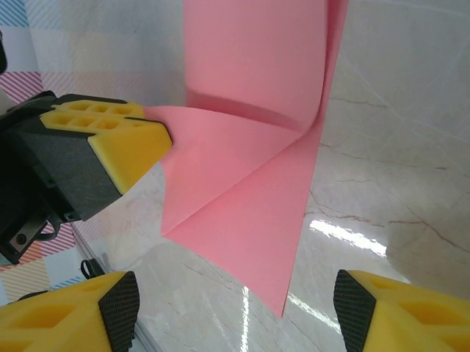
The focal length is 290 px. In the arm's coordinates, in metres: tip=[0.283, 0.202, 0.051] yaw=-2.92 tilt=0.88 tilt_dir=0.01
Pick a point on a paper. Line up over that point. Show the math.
Paper: pixel (239, 164)
Where the gripper would land: (315, 241)
Error right in the picture ≈ -0.042 m
Error up in the picture ≈ 0.026 m
Picture right, in the arm's axes = (cos(yaw), sin(yaw)) = (cos(-2.92), sin(-2.92)) = (-0.976, -0.220)
Picture up, in the arm's axes = (-sin(yaw), cos(yaw)) = (0.220, -0.976)
Move = error right * picture right + error up * picture up = -0.042 * (-0.976, -0.220) + 0.026 * (0.220, -0.976) = (0.047, -0.016) m
Goal = tip + move = (0.283, 0.202) + (0.047, -0.016) = (0.330, 0.186) m
Length of the move = sqrt(0.047^2 + (-0.016)^2) = 0.050 m
Lined up to begin with (within 0.02 m)? 0.050 >= 0.02, so no
